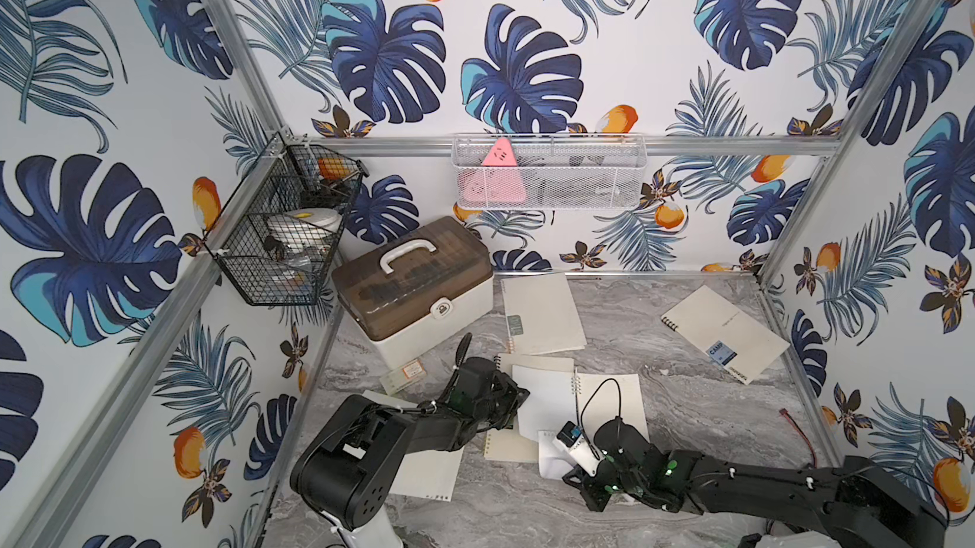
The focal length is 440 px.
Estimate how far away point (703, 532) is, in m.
0.821
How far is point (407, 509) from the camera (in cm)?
84.7
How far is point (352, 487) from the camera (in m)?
0.471
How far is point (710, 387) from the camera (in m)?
1.016
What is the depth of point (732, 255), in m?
1.230
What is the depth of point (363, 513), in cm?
48.3
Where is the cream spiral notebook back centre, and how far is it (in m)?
(540, 316), 1.141 m
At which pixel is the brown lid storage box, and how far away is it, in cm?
(410, 291), 91.9 cm
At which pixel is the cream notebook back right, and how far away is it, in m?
(732, 338), 1.105 m
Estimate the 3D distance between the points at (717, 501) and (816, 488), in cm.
12.7
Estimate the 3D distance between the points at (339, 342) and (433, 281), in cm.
34.3
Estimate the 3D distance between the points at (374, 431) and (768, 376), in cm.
89.7
